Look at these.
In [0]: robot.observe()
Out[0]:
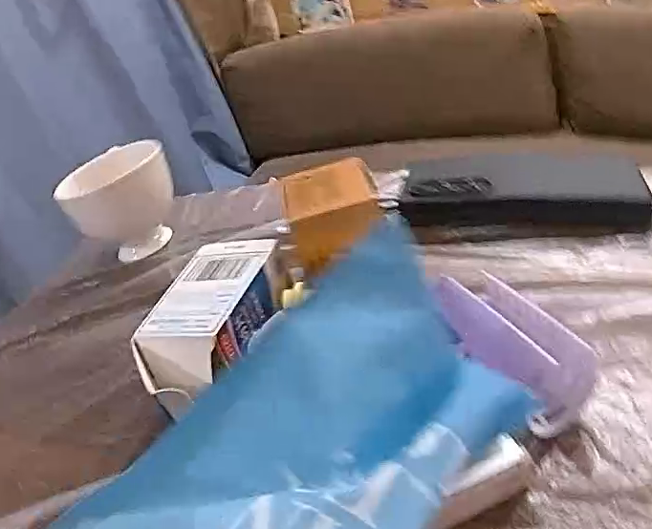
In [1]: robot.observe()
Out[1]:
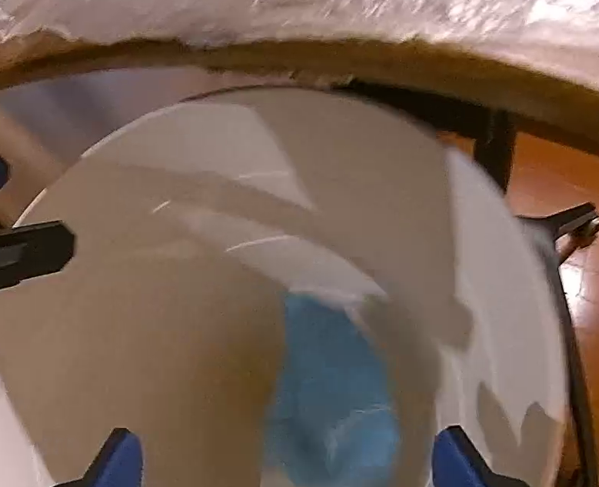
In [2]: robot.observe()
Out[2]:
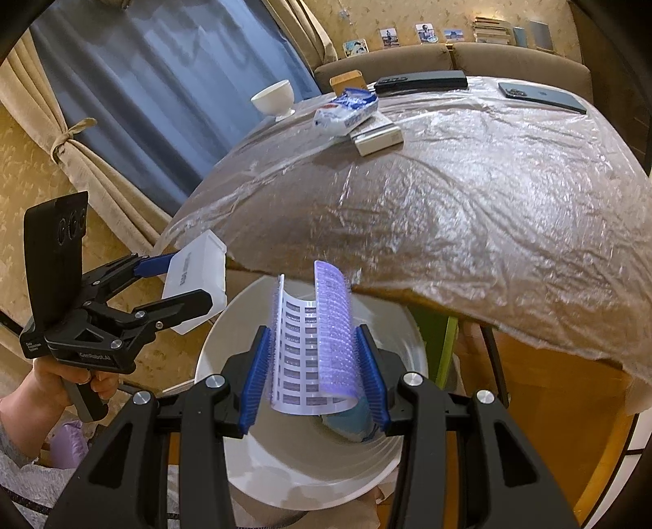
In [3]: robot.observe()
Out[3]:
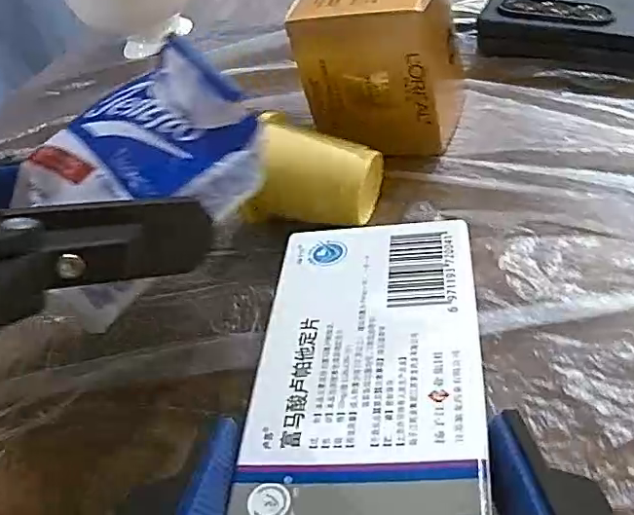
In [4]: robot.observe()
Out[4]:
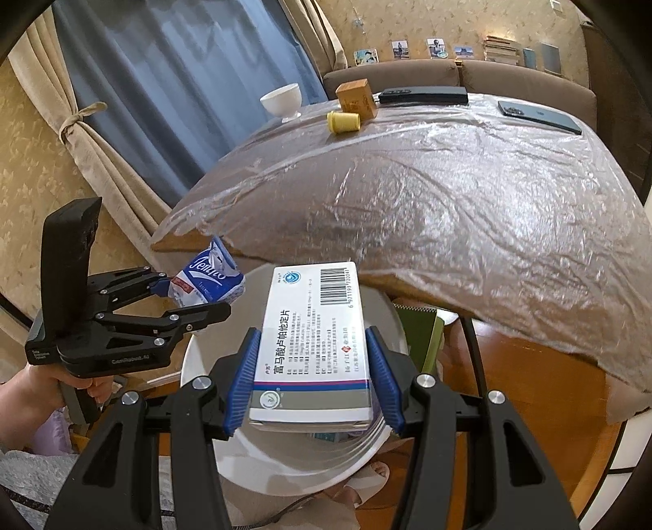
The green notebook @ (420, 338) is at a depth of 46.0 cm.
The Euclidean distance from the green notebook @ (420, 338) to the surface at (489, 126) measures 39.7 cm.
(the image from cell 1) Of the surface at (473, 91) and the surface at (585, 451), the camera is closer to the surface at (473, 91).
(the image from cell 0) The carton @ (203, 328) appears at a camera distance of 24.8 cm.
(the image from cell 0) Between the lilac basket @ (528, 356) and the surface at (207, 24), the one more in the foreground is the lilac basket @ (528, 356).
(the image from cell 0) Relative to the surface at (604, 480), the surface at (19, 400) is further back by 13.8 cm.
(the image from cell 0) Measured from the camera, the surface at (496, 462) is 19.0 cm away.
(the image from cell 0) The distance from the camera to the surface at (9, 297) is 98.7 cm.
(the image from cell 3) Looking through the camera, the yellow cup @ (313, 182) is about 18.2 cm away.
